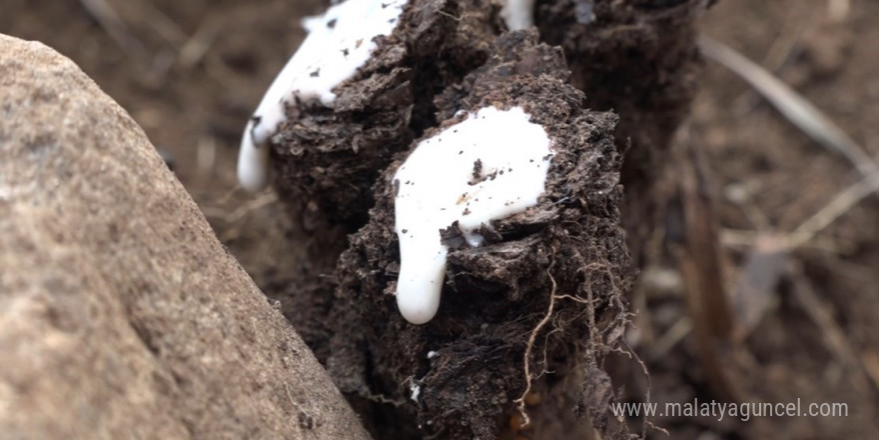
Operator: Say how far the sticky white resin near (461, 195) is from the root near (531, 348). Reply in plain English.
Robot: Roughly 1.8 cm.
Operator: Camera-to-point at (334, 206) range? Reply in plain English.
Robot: Approximately 17.3 cm.
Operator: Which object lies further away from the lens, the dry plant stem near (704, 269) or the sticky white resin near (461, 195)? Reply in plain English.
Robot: The dry plant stem lies farther out.
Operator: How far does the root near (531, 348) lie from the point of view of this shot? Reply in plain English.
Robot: Its depth is about 15.4 cm.
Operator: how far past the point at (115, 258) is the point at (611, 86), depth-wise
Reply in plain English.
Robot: 6.0 cm behind.
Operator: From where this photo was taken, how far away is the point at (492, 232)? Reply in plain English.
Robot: Depth: 14.7 cm.
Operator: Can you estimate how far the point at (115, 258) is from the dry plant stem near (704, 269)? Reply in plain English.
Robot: Straight line: 12.2 cm.
